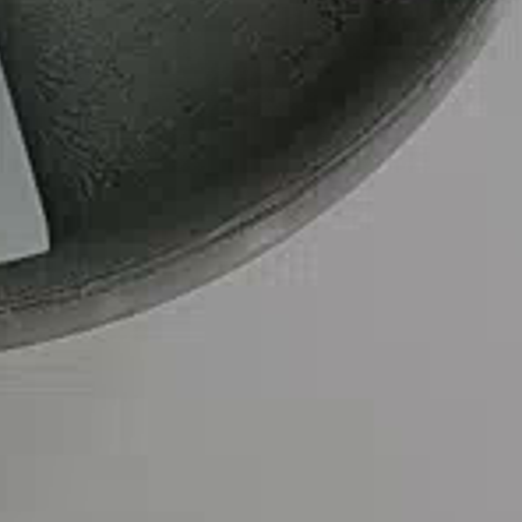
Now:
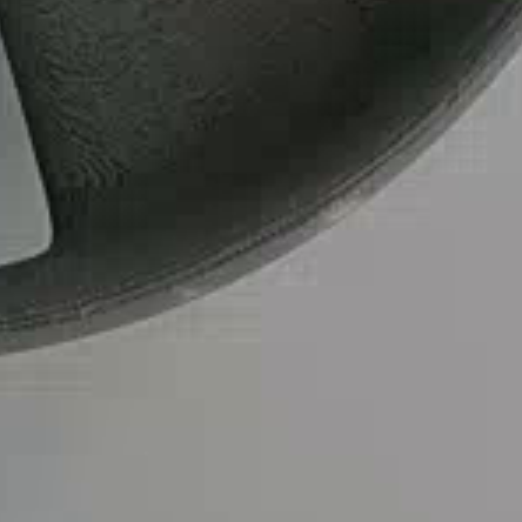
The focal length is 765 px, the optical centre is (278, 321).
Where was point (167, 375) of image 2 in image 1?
[86, 439]
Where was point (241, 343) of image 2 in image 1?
[149, 417]
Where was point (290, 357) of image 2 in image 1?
[189, 432]
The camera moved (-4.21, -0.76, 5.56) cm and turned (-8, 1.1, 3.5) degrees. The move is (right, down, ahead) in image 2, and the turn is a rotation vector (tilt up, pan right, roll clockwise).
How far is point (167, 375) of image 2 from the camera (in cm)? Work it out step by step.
Same point in image 1: (86, 439)
Lens distortion: small
Without the rotation = (86, 439) rotated by (8, -1.1, -3.5) degrees = (77, 343)
Parallax in x = 77 - 167 = -90 px
Pixels from centre = 77 - 278 = -201 px
Depth = (focal length * move right - pixels from centre * move ahead) / parallax = (765 * (-4.21) - (-201) * 5.56) / (-90) = (-3220.65 - (-1117.56)) / (-90) = -2103.09 / (-90) = 23.4 cm
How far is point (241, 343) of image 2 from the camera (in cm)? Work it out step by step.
Same point in image 1: (149, 417)
Lens distortion: small
Without the rotation = (149, 417) rotated by (8, -1.1, -3.5) degrees = (138, 318)
Parallax in x = 138 - 241 = -103 px
Pixels from centre = 138 - 278 = -140 px
Depth = (focal length * move right - pixels from centre * move ahead) / parallax = (765 * (-4.21) - (-140) * 5.56) / (-103) = (-3220.65 - (-778.4)) / (-103) = -2442.25 / (-103) = 23.7 cm
